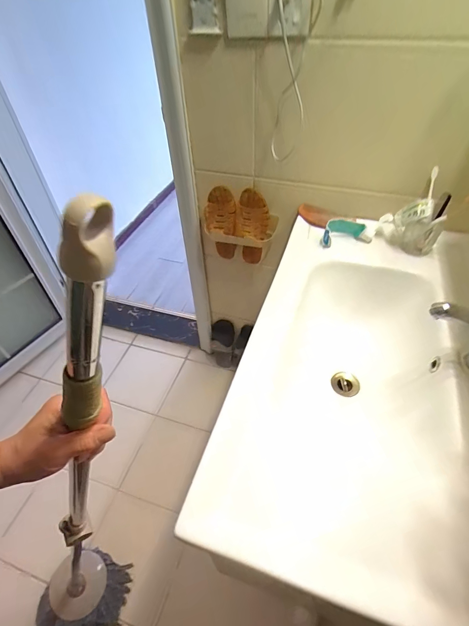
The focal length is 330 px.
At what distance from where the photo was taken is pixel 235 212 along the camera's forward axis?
946 millimetres

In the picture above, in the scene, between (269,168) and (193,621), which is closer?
(269,168)

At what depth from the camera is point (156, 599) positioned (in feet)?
3.25

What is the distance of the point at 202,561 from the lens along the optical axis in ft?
3.40

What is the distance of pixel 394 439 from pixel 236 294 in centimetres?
76.3

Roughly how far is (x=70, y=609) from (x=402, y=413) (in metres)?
1.05

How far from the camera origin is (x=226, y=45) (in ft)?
2.40

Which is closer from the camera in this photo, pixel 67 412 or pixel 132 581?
pixel 67 412

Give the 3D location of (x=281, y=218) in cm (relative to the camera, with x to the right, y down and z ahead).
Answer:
(14.2, -28.1, 99.5)

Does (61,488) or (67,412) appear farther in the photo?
(61,488)

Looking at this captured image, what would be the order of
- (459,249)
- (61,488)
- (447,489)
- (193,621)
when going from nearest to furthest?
1. (447,489)
2. (459,249)
3. (193,621)
4. (61,488)

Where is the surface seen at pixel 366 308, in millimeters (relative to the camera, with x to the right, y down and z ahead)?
(315, -10, 795)

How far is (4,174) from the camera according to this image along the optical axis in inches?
46.82

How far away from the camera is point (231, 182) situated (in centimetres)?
98.1

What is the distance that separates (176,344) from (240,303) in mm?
473

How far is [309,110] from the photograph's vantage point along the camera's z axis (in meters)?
0.71

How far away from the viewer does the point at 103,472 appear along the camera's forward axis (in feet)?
3.92

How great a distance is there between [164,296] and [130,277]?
0.25 meters

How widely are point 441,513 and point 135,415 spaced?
1139 millimetres

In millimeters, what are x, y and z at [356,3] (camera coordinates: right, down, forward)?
(226, -573, 619)

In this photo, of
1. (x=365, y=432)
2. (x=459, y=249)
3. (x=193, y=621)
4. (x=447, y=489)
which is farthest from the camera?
(x=193, y=621)

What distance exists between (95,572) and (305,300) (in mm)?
1030

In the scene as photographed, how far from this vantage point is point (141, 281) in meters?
1.90
